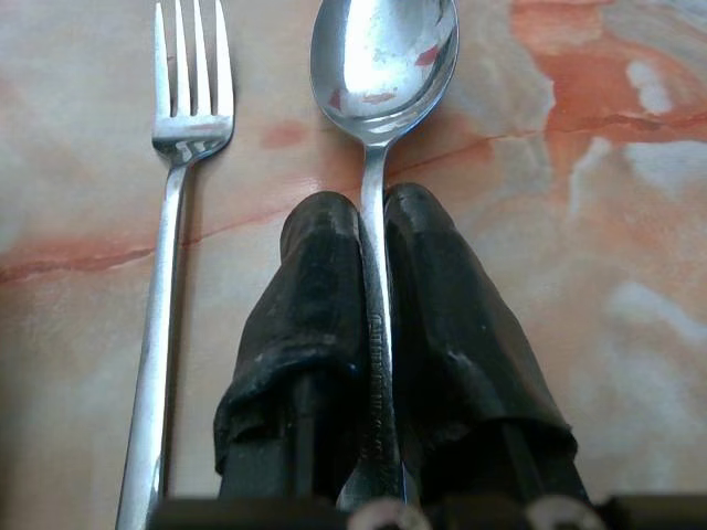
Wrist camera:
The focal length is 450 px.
Query: Pick the farther one: pixel x=71, y=479 or the spoon @ x=381, y=61.
Result: The spoon @ x=381, y=61.
Query: please estimate depth for pixel x=683, y=186
Result: 122 mm.
Query: Tell me by how much pixel x=572, y=163 is farther from the camera than pixel x=694, y=292.
Result: 22 mm.
Query: What's the camera-distance offset of pixel x=457, y=104 beyond pixel x=339, y=261?
Result: 66 mm.
Query: Camera distance of the fork @ x=176, y=199?
Result: 114 mm.
Query: What is the depth value of pixel x=181, y=416?
Result: 89 mm.
Query: Find the distance between the fork @ x=176, y=199 and pixel x=572, y=163.
Result: 110 mm.
